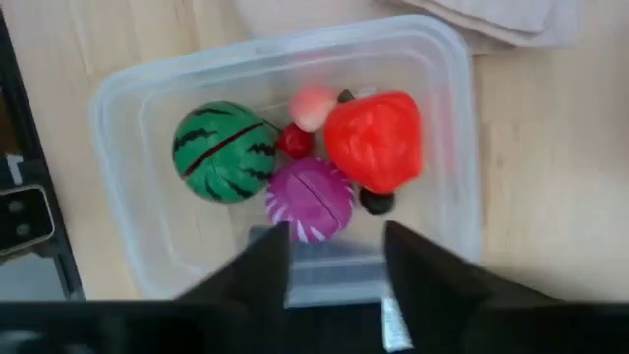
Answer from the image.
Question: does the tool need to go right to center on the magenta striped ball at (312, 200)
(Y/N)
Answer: N

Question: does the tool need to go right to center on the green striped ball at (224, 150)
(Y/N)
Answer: N

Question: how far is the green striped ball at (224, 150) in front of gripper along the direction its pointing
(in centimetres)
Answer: 6.4 centimetres

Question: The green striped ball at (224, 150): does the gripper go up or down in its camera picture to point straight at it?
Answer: Up

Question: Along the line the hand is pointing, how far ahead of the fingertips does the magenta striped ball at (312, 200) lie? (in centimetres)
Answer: 6.5 centimetres

